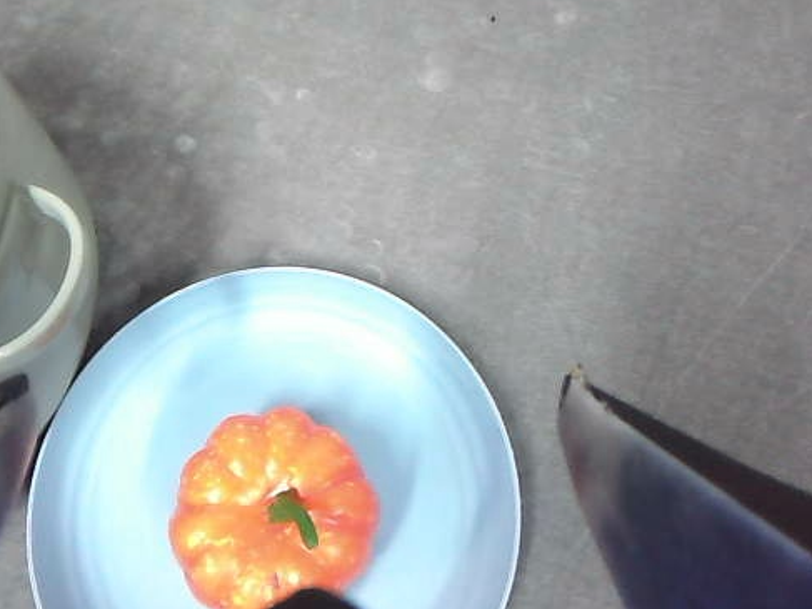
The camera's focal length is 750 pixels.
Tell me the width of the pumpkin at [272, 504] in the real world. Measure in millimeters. About 74 mm.
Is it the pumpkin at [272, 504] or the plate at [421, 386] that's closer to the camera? The pumpkin is nearer.
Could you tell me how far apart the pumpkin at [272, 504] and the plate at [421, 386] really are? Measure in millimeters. They're about 99 mm apart.
